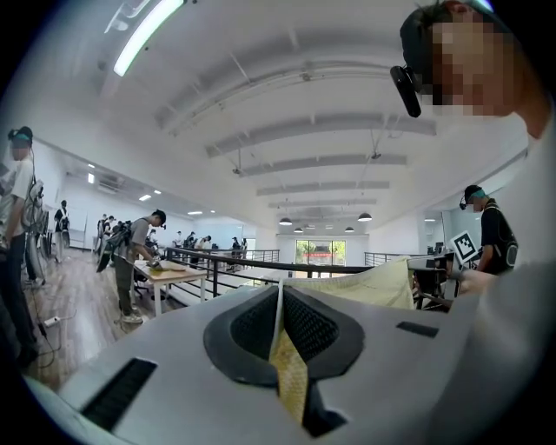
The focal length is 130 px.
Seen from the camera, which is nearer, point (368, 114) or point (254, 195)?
point (368, 114)

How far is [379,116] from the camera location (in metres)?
1.80

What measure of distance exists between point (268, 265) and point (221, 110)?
2618 mm

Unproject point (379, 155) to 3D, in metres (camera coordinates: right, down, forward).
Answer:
(1.919, -1.303, 2.025)

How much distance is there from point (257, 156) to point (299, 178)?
5.982 ft

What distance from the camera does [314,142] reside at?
296.7 cm

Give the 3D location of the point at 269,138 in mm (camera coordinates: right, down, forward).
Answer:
(-251, -1892, 2663)

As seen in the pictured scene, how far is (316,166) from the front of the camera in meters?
3.70

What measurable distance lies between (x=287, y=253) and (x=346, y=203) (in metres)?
3.86

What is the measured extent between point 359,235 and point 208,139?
7.71m

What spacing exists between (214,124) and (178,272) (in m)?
2.96

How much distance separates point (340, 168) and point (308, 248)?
428.2cm

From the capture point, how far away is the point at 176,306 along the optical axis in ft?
5.95

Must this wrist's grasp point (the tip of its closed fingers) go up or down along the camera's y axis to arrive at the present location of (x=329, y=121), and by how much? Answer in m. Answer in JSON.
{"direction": "up", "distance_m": 2.148}

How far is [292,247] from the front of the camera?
687.7 cm

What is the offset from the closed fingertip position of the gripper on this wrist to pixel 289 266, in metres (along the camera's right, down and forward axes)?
(0.094, 0.458, 1.333)

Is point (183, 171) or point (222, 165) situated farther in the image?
point (222, 165)

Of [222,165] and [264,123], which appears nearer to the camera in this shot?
[264,123]

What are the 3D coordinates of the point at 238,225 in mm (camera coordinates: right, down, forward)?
(-1961, 176, 5866)

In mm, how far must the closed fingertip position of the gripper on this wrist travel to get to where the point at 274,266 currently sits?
1434

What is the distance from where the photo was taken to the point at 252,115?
7.122ft

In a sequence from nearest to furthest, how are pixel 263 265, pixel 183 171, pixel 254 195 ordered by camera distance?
1. pixel 263 265
2. pixel 183 171
3. pixel 254 195

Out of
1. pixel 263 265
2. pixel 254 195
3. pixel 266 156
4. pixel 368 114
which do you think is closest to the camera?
pixel 263 265

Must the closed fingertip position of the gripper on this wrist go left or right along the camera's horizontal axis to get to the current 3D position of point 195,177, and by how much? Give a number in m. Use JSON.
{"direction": "left", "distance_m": 2.190}

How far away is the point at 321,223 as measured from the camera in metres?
6.89

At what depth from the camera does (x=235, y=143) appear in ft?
9.45

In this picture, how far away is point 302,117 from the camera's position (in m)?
2.23
